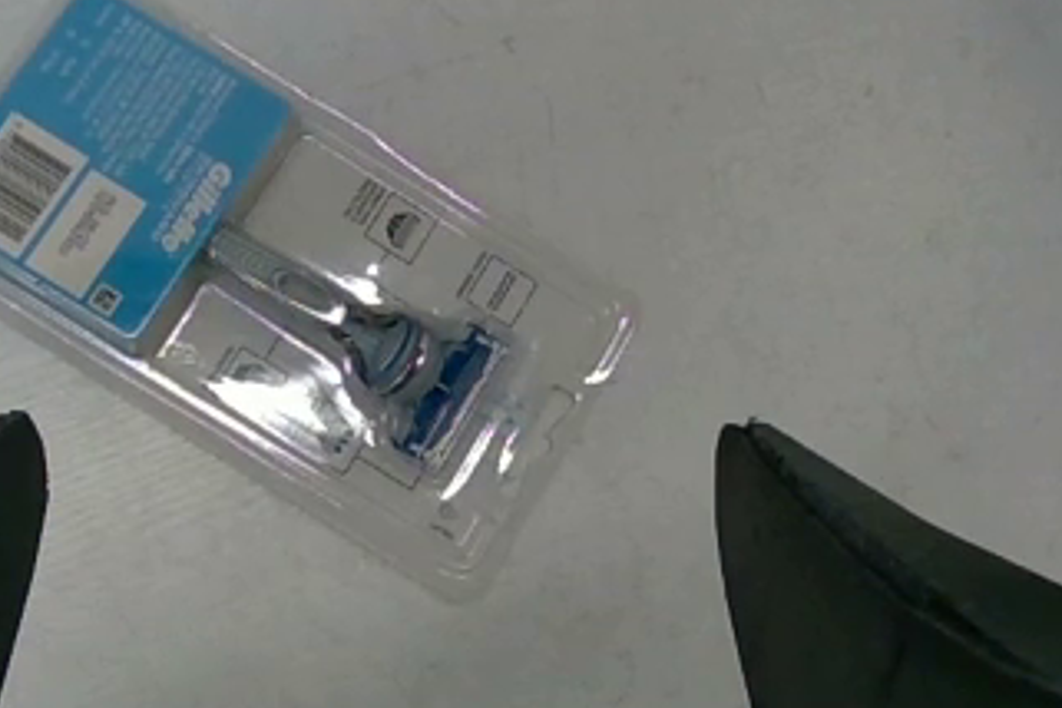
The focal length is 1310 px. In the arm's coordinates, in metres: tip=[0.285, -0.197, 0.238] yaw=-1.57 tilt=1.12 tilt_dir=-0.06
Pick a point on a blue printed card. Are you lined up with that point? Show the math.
Blue printed card: pixel (97, 177)
Spot straight below the gripper: (312, 529)
Error right in the picture: about -0.062 m
Error up in the picture: about 0.092 m
Picture right, in the arm's axes = (cos(yaw), sin(yaw)) = (cos(-1.57), sin(-1.57)) = (0.001, -1.000)
Picture up, in the arm's axes = (-sin(yaw), cos(yaw)) = (1.000, 0.001)
Move = error right * picture right + error up * picture up = -0.062 * (0.001, -1.000) + 0.092 * (1.000, 0.001) = (0.092, 0.062) m
Target = tip + move = (0.285, -0.197) + (0.092, 0.062) = (0.377, -0.135) m
Length of the move = sqrt(0.092^2 + 0.062^2) = 0.111 m
Lined up (within 0.02 m)? 0.111 >= 0.02, so no
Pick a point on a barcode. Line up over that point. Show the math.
Barcode: pixel (11, 193)
Spot straight below the gripper: (312, 529)
Error right in the picture: about -0.085 m
Error up in the picture: about 0.086 m
Picture right, in the arm's axes = (cos(yaw), sin(yaw)) = (cos(-1.57), sin(-1.57)) = (0.001, -1.000)
Picture up, in the arm's axes = (-sin(yaw), cos(yaw)) = (1.000, 0.001)
Move = error right * picture right + error up * picture up = -0.085 * (0.001, -1.000) + 0.086 * (1.000, 0.001) = (0.086, 0.085) m
Target = tip + move = (0.285, -0.197) + (0.086, 0.085) = (0.371, -0.112) m
Length of the move = sqrt(0.086^2 + 0.085^2) = 0.121 m
Lined up already (within 0.02 m)? 0.121 >= 0.02, so no
